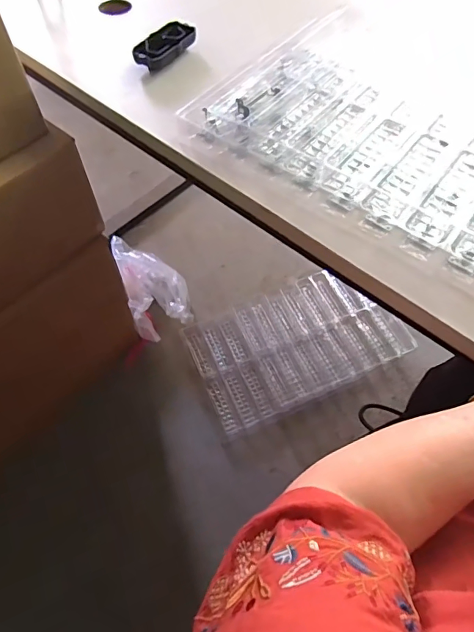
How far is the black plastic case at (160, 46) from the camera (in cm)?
67.0
